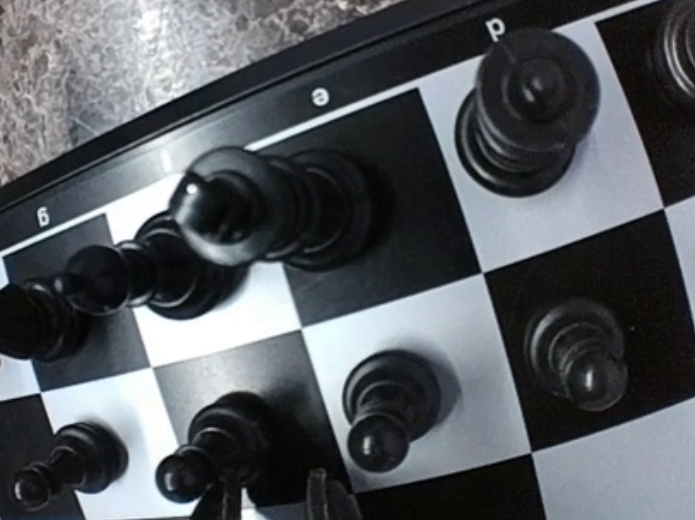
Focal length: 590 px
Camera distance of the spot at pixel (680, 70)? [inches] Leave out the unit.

3

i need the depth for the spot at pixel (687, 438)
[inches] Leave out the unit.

3

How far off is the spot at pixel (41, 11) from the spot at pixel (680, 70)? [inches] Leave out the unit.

6

